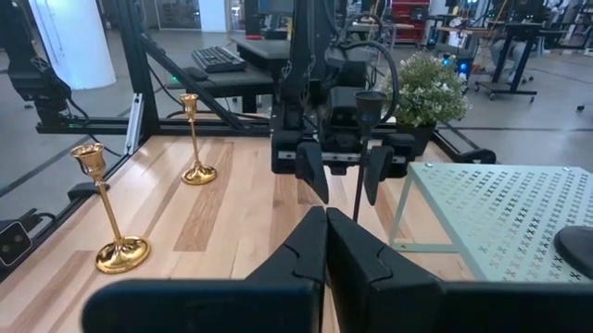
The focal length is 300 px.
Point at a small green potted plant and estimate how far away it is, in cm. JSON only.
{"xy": [433, 103], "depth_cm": 57.5}
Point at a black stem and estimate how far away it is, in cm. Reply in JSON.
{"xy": [365, 139], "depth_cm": 29.3}
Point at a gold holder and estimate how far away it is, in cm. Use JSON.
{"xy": [122, 254], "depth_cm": 38.7}
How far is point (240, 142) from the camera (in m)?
0.722
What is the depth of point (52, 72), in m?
0.683
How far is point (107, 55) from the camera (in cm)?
351.1
